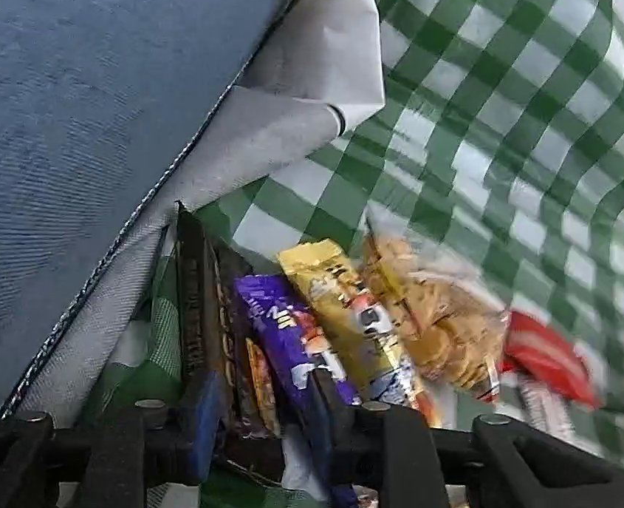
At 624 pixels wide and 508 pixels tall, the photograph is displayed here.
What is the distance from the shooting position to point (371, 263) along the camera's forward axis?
26.0 centimetres

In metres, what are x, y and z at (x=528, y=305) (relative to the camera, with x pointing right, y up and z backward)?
(0.150, -0.036, -0.358)

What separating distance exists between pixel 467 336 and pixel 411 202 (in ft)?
0.427

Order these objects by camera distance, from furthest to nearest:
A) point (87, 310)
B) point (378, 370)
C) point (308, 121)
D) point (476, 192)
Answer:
point (476, 192), point (308, 121), point (378, 370), point (87, 310)

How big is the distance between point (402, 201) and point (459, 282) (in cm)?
12.0

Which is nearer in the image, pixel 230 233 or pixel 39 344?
pixel 39 344

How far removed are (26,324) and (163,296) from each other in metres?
0.084

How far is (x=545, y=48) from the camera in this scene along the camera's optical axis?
0.416 m

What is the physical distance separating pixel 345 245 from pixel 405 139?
0.151 meters

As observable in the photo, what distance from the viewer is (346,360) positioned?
0.229m

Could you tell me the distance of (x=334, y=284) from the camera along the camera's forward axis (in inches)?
9.19

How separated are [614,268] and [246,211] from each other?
371mm

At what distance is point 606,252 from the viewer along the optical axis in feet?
1.578

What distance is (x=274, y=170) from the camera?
0.973ft

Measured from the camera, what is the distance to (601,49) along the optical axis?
1.310 feet

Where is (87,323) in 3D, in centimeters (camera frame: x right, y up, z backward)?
(-8.2, -2.6, -18.8)

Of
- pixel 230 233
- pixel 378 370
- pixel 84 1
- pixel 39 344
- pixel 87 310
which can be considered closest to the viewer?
pixel 84 1

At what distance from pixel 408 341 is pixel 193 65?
0.480 ft

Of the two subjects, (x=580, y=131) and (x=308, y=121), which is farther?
(x=580, y=131)

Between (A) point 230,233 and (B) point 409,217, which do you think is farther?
(B) point 409,217

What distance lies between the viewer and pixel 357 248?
322 millimetres

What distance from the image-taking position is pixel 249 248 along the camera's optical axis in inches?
11.12

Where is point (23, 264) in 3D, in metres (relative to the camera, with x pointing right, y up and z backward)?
(-0.059, -0.002, -0.102)
